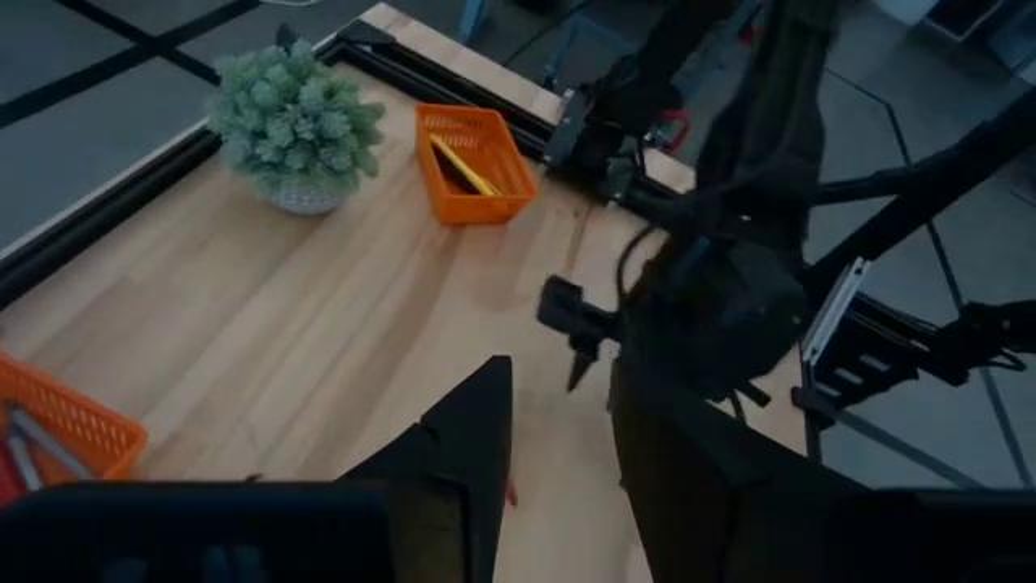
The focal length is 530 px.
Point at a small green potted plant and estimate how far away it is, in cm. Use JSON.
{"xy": [293, 122], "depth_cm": 43.9}
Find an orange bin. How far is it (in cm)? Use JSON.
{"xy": [473, 130], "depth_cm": 66.2}
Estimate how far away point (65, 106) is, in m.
1.51
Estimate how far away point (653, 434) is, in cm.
8.1
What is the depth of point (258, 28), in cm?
205.3
